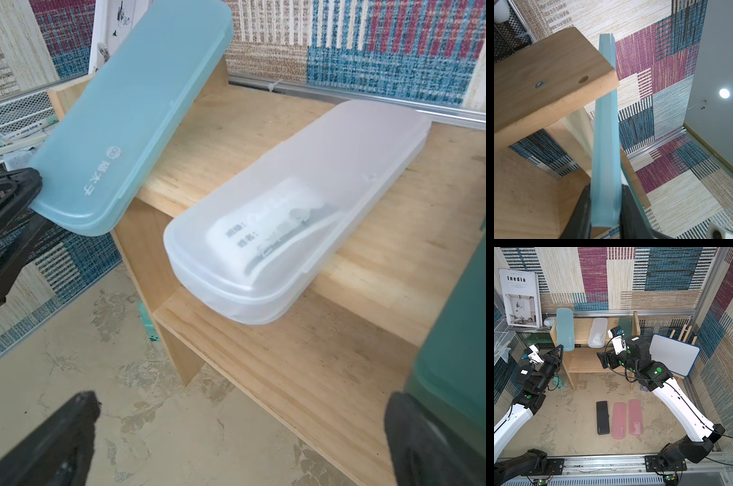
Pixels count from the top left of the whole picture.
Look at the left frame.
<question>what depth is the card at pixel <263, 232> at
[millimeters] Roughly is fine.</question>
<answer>around 147 mm</answer>
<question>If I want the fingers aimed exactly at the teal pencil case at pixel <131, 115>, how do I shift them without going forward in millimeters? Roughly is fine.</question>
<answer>left 83 mm, up 63 mm</answer>
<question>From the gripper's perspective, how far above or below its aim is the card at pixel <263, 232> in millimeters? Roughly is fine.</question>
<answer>up 24 mm</answer>
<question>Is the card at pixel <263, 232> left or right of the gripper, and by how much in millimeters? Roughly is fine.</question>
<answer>right 9 mm</answer>
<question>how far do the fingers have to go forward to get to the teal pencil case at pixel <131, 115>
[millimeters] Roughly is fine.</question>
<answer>around 177 mm</answer>
